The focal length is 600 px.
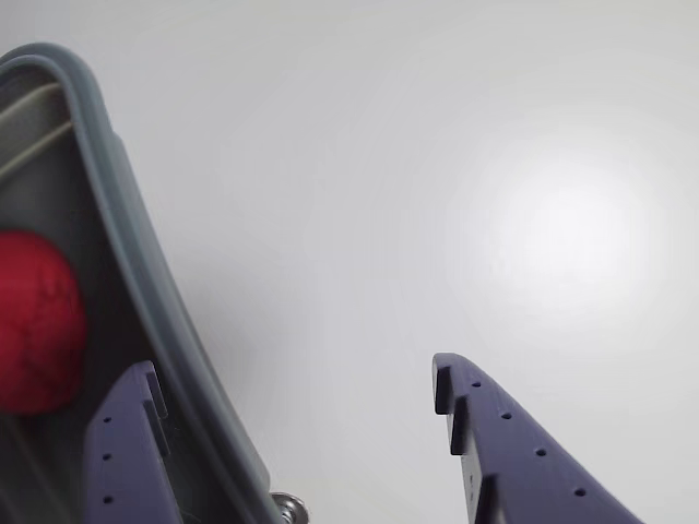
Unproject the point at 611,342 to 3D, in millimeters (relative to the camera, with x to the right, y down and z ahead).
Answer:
(81, 31, 207)

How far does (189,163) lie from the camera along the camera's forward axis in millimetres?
205

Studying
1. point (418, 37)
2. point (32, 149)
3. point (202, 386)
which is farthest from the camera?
point (418, 37)

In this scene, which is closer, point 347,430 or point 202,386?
point 202,386

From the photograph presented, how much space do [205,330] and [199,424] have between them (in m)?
0.076

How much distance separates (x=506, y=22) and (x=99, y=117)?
14.6 centimetres

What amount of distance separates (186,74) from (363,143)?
0.241 feet

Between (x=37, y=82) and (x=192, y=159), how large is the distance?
0.080 metres

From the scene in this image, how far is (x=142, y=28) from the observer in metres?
0.204

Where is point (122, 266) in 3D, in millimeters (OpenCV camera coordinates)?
(-66, 2, 132)

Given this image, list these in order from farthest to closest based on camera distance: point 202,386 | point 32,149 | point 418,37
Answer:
point 418,37
point 32,149
point 202,386

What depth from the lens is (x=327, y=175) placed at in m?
0.205

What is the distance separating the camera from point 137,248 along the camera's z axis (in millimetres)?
133

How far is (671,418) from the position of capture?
0.208 meters

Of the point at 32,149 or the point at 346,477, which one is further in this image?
the point at 346,477

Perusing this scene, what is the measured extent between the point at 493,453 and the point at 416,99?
140 millimetres

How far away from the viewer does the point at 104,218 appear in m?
0.131

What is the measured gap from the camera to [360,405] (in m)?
0.208

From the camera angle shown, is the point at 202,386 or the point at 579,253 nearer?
the point at 202,386

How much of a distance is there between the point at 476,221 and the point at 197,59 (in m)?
0.120

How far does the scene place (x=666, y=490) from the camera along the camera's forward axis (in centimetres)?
20.9

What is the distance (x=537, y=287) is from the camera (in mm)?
207

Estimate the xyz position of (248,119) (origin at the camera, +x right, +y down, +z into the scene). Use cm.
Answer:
(-5.1, -4.9, 20.4)
